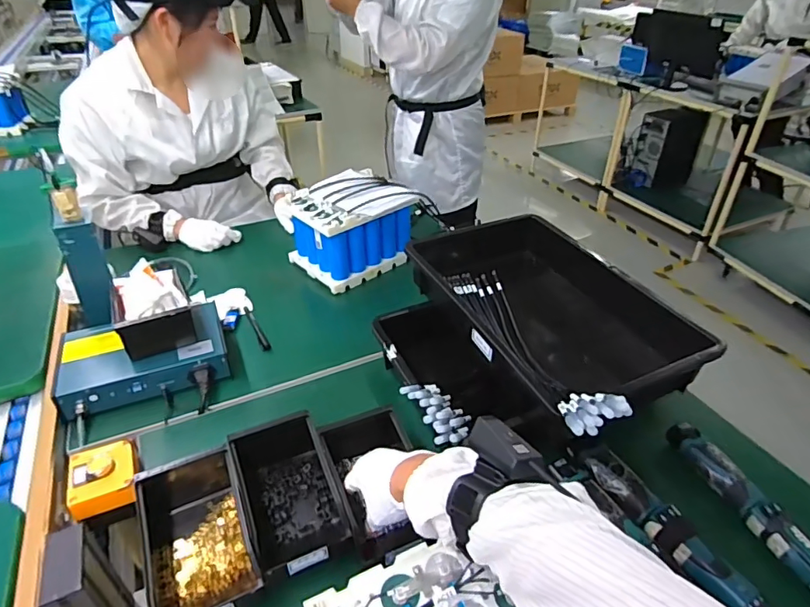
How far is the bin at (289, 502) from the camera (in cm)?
59.6
